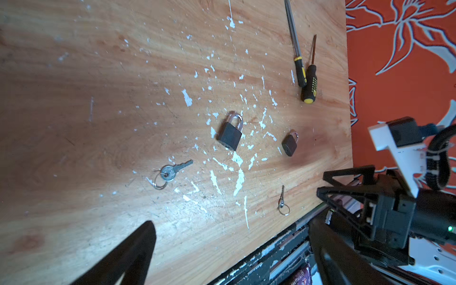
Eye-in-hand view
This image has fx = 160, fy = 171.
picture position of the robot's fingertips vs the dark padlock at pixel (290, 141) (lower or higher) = Lower
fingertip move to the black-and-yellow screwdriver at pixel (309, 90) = Right 17.7 cm, up 1.5 cm, forward 29.7 cm
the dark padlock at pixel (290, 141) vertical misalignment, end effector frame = Down 6.5 cm
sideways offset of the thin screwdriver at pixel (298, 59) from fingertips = Right 15.2 cm
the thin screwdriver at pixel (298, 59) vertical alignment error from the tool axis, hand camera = Up 7.1 cm
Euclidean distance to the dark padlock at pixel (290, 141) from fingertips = 26.2 cm
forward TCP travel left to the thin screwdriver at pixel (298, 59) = 32.5 cm
